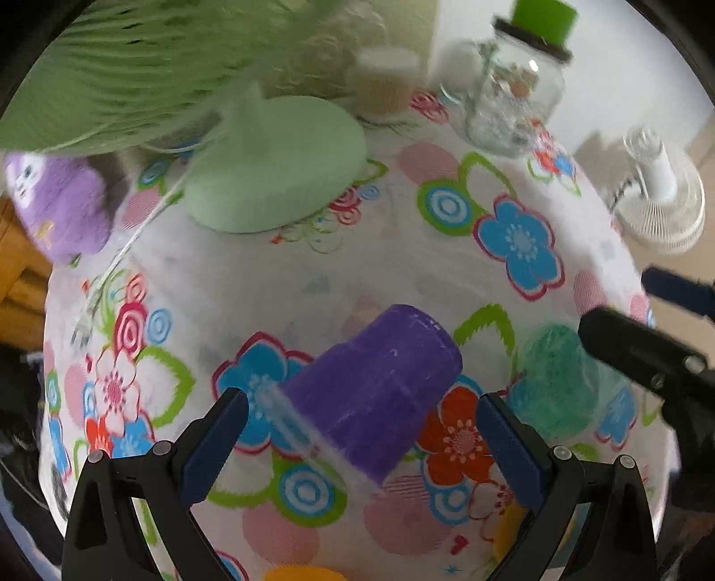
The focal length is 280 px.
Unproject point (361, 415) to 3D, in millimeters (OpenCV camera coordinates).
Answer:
(0, 38, 96)

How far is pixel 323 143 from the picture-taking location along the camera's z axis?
0.19m

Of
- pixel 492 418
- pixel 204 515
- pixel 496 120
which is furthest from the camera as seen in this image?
pixel 496 120

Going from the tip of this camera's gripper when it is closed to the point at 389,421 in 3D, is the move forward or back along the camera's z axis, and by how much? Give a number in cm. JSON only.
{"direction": "back", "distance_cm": 3.2}

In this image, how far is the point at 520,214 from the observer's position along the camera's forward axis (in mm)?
199

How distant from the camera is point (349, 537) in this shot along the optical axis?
0.13 meters

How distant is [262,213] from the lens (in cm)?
18.6

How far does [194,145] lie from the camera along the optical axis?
7.37 inches

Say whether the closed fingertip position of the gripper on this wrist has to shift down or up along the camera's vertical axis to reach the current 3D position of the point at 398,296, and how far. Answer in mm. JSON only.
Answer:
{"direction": "up", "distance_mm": 44}

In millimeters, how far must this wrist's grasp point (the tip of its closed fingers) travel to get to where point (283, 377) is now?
57

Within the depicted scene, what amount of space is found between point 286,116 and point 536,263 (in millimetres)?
253

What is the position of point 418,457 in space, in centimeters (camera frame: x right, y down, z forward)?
(3.6, 8.9, 14.8)

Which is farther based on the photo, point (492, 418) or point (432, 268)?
point (432, 268)

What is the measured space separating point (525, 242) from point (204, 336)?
0.840 feet

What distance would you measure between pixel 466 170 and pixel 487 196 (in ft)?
0.11

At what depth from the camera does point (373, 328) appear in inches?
4.96

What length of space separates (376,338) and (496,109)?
0.22 m

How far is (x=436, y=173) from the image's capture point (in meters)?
0.21

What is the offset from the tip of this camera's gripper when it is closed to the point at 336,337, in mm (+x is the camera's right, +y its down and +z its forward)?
(-14, -18, 39)

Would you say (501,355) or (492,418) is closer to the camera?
(492,418)

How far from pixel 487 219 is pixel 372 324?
0.14 m

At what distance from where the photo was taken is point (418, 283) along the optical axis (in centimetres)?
18.0

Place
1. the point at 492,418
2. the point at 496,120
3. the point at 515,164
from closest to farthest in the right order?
1. the point at 492,418
2. the point at 496,120
3. the point at 515,164

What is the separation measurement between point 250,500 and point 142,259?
21.6 centimetres

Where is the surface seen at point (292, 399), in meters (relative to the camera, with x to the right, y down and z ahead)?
(-0.026, 0.035, 0.101)

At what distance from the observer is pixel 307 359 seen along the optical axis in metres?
0.17

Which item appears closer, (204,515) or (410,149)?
(204,515)
